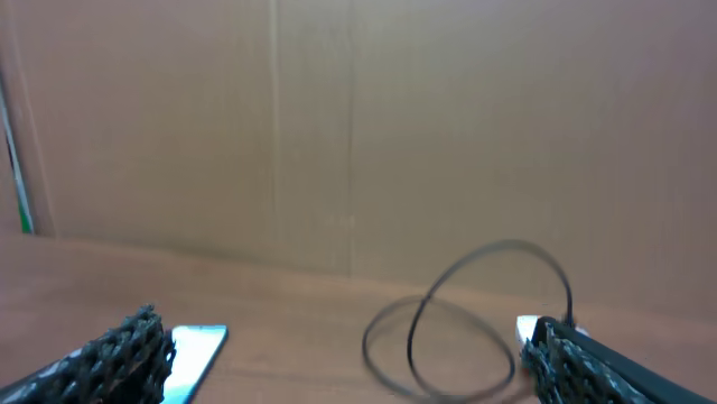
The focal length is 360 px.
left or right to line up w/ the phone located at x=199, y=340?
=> From what I can see, left.
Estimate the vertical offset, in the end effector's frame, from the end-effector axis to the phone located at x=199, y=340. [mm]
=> Around 283 mm down, I think.
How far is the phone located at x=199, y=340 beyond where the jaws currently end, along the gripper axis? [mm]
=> Around 272 mm to go.
